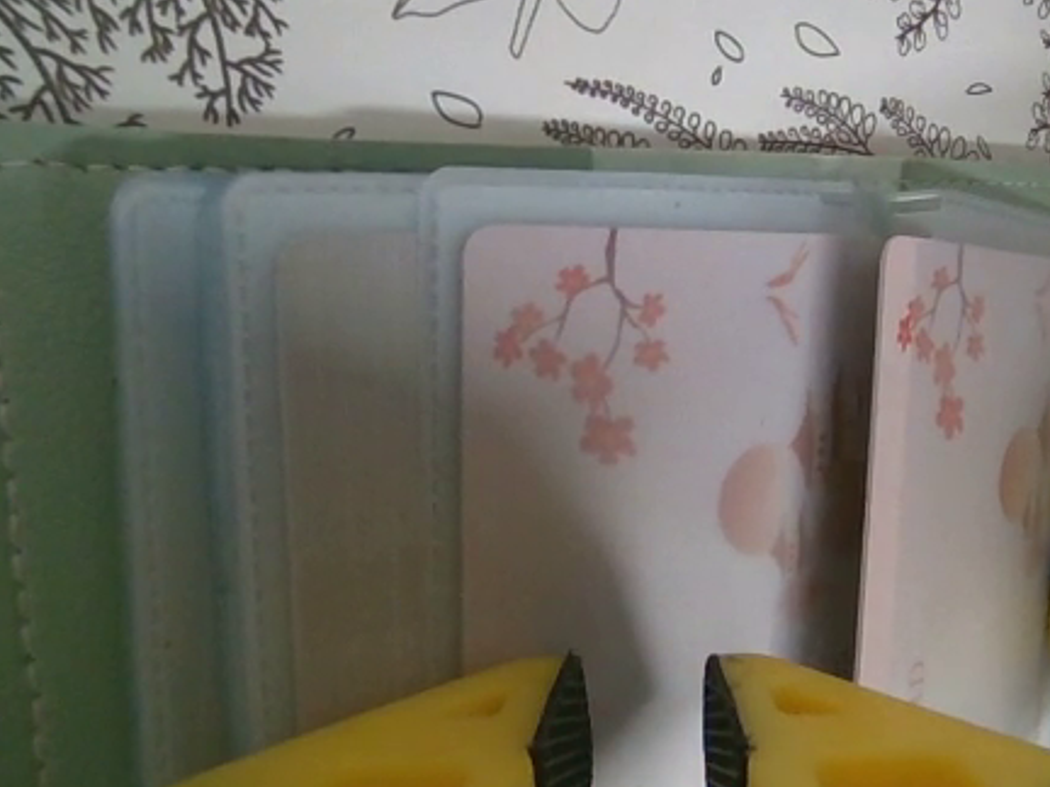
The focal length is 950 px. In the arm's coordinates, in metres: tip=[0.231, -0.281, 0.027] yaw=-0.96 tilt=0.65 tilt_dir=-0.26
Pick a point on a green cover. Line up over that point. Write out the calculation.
Green cover: at (23, 190)
Going straight down, the gripper lands at: (601, 667)
Offset right in the picture ~ -0.052 m
Offset up in the picture ~ 0.048 m
Picture right, in the arm's axes = (cos(yaw), sin(yaw)) = (cos(-0.96), sin(-0.96)) = (0.574, -0.819)
Picture up, in the arm's axes = (-sin(yaw), cos(yaw)) = (0.819, 0.574)
Move = offset right * picture right + offset up * picture up = -0.052 * (0.574, -0.819) + 0.048 * (0.819, 0.574) = (0.009, 0.070) m
New position = tip + move = (0.231, -0.281) + (0.009, 0.070) = (0.240, -0.211) m
Length of the move = sqrt(0.009**2 + 0.070**2) = 0.071 m
Already lined up (within 0.02 m)? 0.071 >= 0.02, so no
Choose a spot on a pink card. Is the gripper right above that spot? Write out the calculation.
Pink card: at (990, 333)
Going straight down, the gripper lands at: (601, 667)
Offset right in the picture ~ 0.052 m
Offset up in the picture ~ 0.034 m
Picture right, in the arm's axes = (cos(yaw), sin(yaw)) = (cos(-0.96), sin(-0.96)) = (0.574, -0.819)
Picture up, in the arm's axes = (-sin(yaw), cos(yaw)) = (0.819, 0.574)
Move = offset right * picture right + offset up * picture up = 0.052 * (0.574, -0.819) + 0.034 * (0.819, 0.574) = (0.058, -0.023) m
New position = tip + move = (0.231, -0.281) + (0.058, -0.023) = (0.289, -0.304) m
Length of the move = sqrt(0.058**2 + (-0.023)**2) = 0.062 m
Lined up (within 0.02 m)? 0.062 >= 0.02, so no
